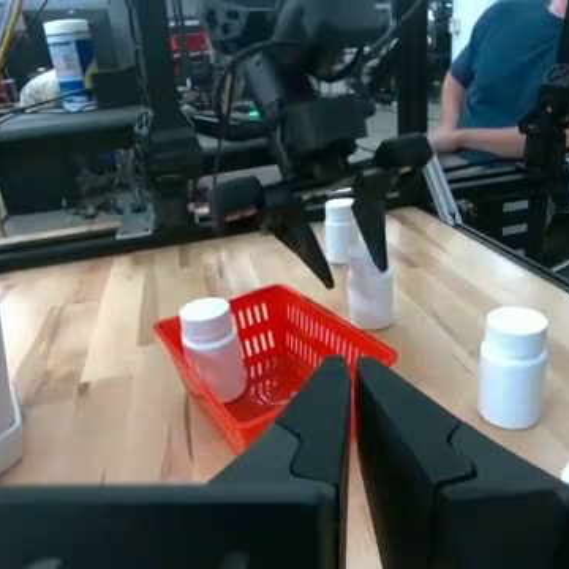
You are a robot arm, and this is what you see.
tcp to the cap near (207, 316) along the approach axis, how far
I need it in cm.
23.2 centimetres
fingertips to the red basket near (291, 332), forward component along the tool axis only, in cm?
28.2 centimetres
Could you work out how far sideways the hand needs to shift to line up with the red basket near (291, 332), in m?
0.022 metres left
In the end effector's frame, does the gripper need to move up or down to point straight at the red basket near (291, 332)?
Down
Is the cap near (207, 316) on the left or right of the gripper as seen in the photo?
Left
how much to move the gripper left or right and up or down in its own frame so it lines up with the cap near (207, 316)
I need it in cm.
7.8 centimetres left, 8.4 centimetres down
